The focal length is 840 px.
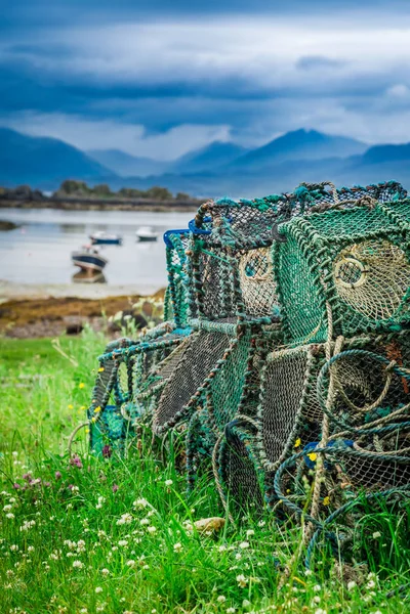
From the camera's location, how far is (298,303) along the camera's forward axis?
3.99 meters

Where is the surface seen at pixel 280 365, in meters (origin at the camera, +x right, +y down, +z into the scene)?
(0.36, 0.28, 4.06)

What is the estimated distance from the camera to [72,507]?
4.32m

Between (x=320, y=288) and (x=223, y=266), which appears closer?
(x=320, y=288)

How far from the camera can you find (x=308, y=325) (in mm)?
3984

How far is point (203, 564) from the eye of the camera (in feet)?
10.7

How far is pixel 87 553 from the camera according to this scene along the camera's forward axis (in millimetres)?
3686

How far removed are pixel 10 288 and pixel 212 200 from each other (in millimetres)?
33771

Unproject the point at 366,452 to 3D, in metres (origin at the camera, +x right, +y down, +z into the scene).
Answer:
(0.65, 0.59, 3.37)

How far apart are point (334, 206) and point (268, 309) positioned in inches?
24.7

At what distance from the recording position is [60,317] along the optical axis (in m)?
21.6

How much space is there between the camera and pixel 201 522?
3805 millimetres

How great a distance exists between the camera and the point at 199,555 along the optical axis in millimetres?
3334

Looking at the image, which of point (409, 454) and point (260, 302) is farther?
point (260, 302)

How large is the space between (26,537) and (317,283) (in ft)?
6.10

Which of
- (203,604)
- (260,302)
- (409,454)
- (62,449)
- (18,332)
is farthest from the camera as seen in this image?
(18,332)

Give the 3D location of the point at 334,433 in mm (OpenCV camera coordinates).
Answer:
(567, 554, 3682)

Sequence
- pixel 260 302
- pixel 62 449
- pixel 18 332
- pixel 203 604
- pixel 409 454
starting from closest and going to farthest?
pixel 203 604 → pixel 409 454 → pixel 260 302 → pixel 62 449 → pixel 18 332

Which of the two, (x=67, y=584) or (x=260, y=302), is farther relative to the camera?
(x=260, y=302)

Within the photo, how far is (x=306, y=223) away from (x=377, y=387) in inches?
32.2

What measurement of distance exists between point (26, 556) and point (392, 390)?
1825mm

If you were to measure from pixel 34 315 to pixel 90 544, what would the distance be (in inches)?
747

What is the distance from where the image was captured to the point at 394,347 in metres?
3.82
